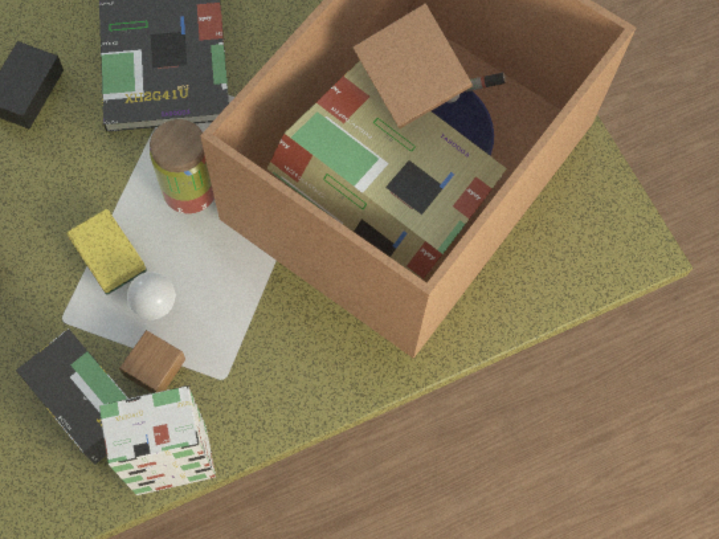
How far does the jar at (182, 166) lie from the point of view of this shot, in cm? The camera depth at the jar at (182, 166) is 127 cm.
Where along the depth axis is pixel (482, 338), counting from the camera, in cm? The z-distance from the camera to pixel (482, 338) is 133 cm.
Please tell me the depth of the box at (73, 391) as seen from the camera. In cm, please. The z-distance from the camera to the box at (73, 391) is 123 cm.
